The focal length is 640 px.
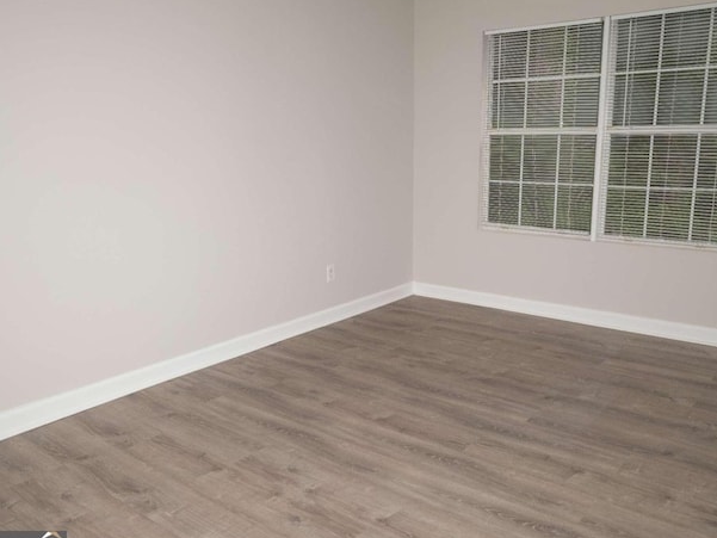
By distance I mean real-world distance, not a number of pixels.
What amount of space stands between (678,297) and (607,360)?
76 centimetres

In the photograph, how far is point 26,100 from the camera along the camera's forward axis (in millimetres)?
2741

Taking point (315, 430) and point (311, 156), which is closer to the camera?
point (315, 430)

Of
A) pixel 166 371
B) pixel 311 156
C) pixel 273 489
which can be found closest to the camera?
pixel 273 489

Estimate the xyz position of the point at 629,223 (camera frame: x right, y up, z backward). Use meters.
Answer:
(1.77, 0.30, -4.18)

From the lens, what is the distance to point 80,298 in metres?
3.04

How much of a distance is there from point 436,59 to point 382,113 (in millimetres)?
616

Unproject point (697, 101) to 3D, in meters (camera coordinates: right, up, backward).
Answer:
(2.03, 1.00, -3.83)

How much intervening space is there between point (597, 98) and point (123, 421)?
3.44 m

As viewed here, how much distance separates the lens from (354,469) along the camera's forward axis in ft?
8.25

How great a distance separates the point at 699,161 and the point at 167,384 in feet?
11.0

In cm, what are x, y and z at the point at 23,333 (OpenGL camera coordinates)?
(-149, -29, -285)

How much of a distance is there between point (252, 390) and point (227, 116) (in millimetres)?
1524

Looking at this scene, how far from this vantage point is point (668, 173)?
399cm

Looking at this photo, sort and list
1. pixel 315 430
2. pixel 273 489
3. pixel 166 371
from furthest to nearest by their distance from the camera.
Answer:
pixel 166 371, pixel 315 430, pixel 273 489

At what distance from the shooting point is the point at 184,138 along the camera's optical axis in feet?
11.1

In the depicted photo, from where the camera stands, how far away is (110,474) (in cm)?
249

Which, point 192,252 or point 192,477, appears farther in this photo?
point 192,252

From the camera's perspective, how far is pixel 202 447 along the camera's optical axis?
2.69 metres

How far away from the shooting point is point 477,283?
4.92 meters

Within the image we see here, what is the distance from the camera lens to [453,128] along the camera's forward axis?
4.85m

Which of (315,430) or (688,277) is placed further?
(688,277)

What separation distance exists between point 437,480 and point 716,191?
8.69 ft
